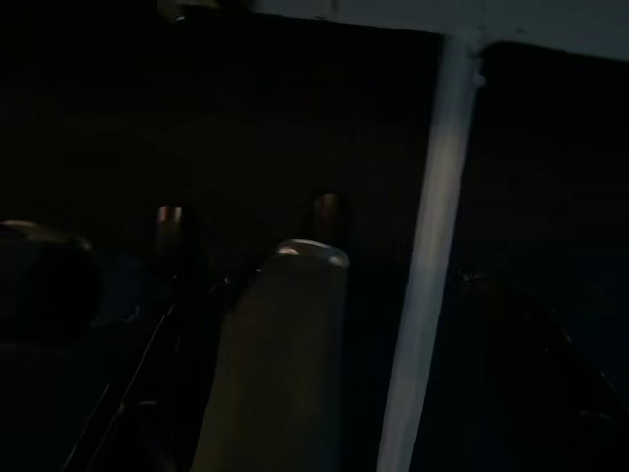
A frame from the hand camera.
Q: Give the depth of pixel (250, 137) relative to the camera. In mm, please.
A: 637mm
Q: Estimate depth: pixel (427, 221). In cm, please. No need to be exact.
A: 65cm
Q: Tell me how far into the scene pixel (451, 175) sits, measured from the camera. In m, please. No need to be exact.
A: 0.63m
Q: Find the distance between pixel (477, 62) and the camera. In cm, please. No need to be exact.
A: 60cm
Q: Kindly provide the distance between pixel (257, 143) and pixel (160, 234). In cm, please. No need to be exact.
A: 22cm
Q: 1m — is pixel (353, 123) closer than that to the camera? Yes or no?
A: yes
